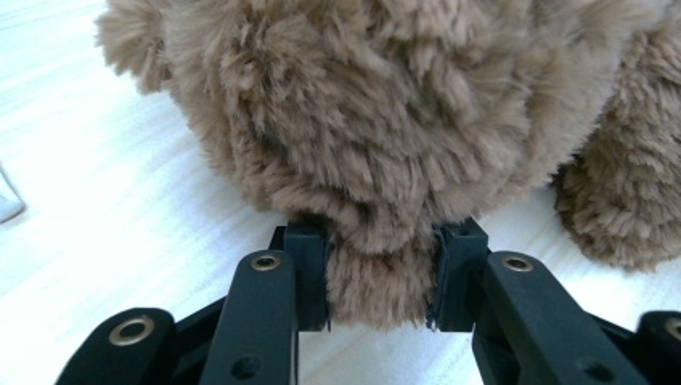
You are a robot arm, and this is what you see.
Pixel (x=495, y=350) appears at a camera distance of 6.9cm.
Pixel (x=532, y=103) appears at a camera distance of 7.8cm.
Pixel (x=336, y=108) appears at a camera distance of 7.2cm.
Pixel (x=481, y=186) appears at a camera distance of 8.3cm.
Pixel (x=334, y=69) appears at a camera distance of 7.0cm.
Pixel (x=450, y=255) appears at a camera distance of 7.9cm.
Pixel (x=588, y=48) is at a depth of 7.9cm.
